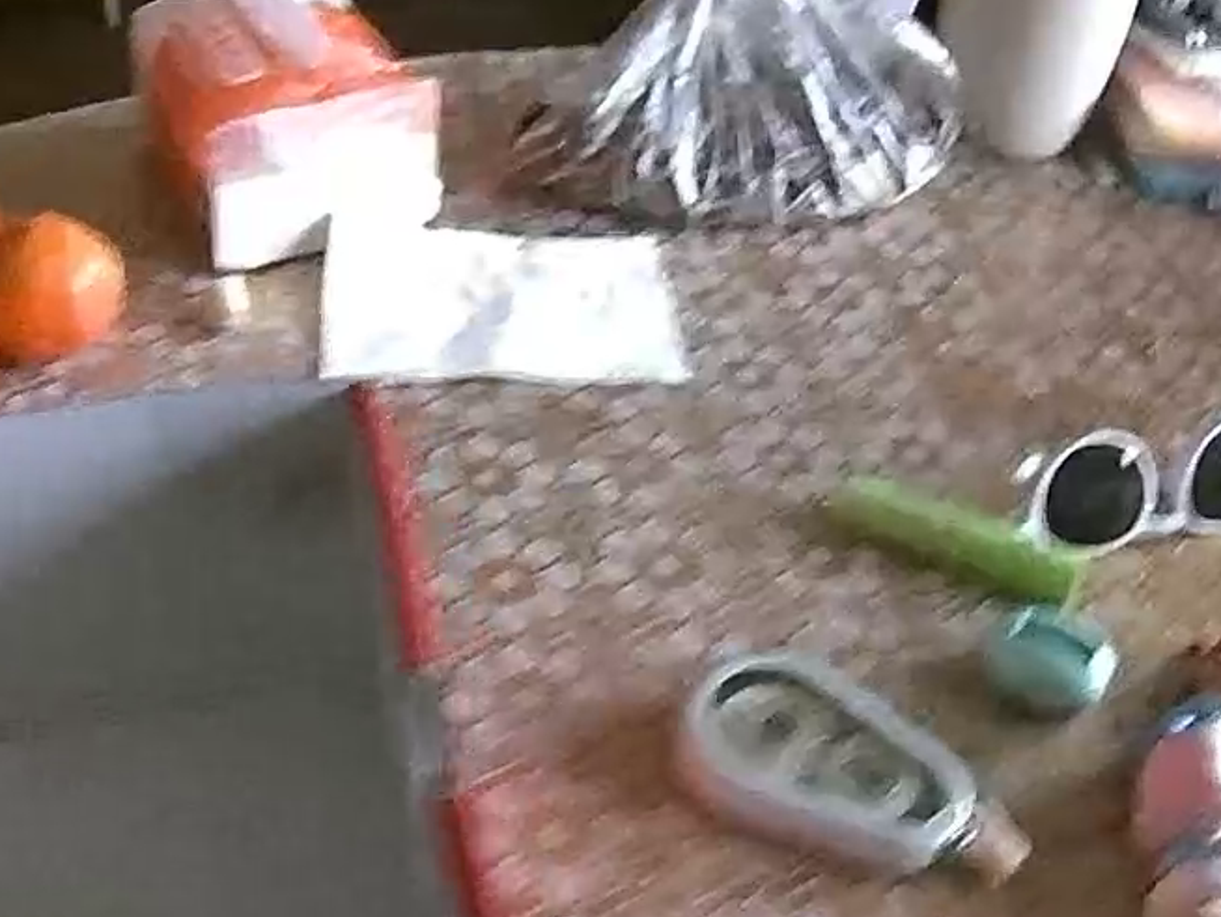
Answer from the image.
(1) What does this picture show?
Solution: It shows a blurry view of assorted small items on a brown, woven-patterned surface.
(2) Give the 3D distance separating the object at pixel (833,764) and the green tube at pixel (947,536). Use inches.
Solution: 4.0
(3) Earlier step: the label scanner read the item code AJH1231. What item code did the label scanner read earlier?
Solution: AJH1231
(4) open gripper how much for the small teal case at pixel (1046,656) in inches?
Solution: 1.6
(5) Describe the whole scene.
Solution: Various objects are spread over a brown surface with a woven pattern, including white-framed sunglasses, a green stick-like item, a small teal object and a pale rounded item with a dark inset. Towards the back are a round orange item, an orange and white box, a white sheet and something shiny and clear. A grey area with a red edge fills the lower left, and the image is blurred.
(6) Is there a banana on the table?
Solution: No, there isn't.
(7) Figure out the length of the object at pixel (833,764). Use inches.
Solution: 3.7
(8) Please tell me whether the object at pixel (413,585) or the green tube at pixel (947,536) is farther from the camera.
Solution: green tube
